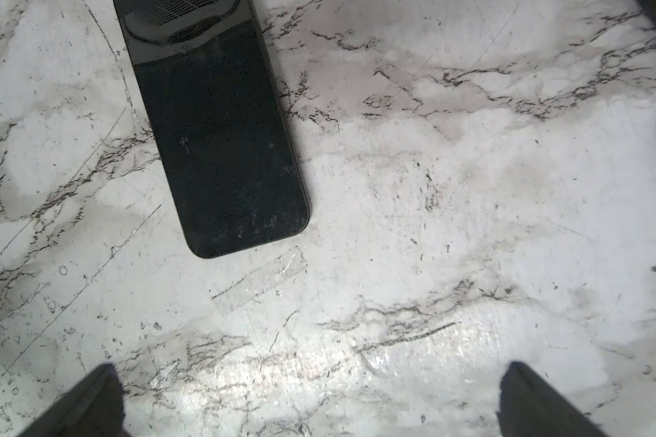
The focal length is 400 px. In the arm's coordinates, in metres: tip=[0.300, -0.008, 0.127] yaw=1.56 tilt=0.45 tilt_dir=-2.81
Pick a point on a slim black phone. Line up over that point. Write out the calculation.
Slim black phone: pixel (184, 6)
Spot straight below the gripper: (339, 252)
Offset right in the picture ≈ -0.076 m
Offset up in the picture ≈ 0.118 m
Picture right, in the arm's axes = (cos(yaw), sin(yaw)) = (cos(1.56), sin(1.56)) = (0.011, 1.000)
Picture up, in the arm's axes = (-sin(yaw), cos(yaw)) = (-1.000, 0.011)
Move = offset right × picture right + offset up × picture up = -0.076 × (0.011, 1.000) + 0.118 × (-1.000, 0.011) = (-0.119, -0.075) m
Target = tip + move = (0.300, -0.008) + (-0.119, -0.075) = (0.181, -0.083) m
Length of the move = √((-0.119)² + (-0.075)²) = 0.141 m
Lined up before the move (within 0.02 m)? 0.141 ≥ 0.02, so no
